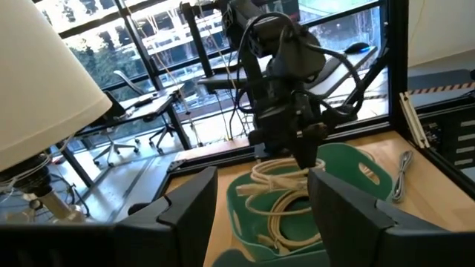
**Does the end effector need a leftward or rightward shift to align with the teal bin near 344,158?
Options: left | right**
right

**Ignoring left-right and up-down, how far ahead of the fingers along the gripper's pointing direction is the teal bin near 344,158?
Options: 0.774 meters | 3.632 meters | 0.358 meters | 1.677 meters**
0.358 meters

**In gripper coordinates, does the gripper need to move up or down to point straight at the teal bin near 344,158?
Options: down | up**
down

